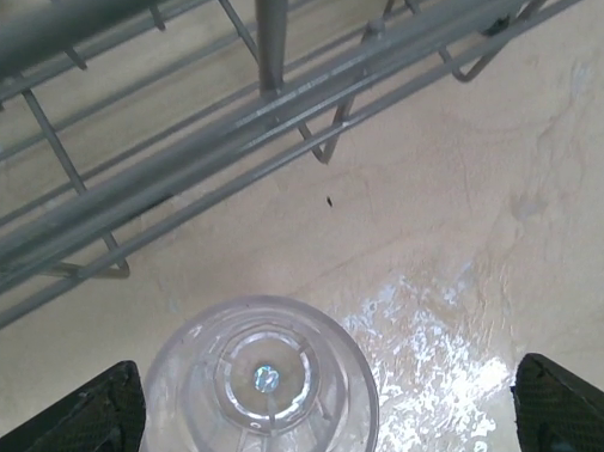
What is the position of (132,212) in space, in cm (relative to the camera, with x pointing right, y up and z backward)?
(-4.1, 0.3, -11.5)

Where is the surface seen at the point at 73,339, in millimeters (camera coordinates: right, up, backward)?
(-120, -59, -249)

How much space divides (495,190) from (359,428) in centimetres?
15.5

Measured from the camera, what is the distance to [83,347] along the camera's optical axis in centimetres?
24.8

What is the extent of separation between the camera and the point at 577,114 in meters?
0.279

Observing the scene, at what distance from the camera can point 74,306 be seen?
251mm

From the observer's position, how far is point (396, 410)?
0.819 ft

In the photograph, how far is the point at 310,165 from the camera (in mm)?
268

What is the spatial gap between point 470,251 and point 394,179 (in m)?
0.060

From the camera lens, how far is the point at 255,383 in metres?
0.248

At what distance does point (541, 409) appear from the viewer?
8.1 cm

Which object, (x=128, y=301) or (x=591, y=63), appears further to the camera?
(x=591, y=63)

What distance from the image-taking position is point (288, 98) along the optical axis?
11.1cm

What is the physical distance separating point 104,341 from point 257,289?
84 millimetres

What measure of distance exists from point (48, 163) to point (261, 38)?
0.216m

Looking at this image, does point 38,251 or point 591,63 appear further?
point 591,63

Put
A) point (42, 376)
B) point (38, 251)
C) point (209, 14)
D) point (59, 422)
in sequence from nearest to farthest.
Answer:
1. point (59, 422)
2. point (38, 251)
3. point (42, 376)
4. point (209, 14)

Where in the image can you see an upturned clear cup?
(261, 403)
